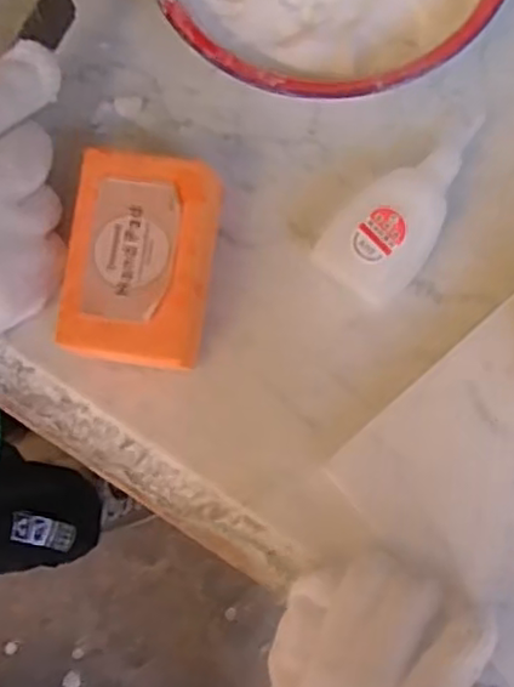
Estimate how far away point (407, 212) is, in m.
0.348
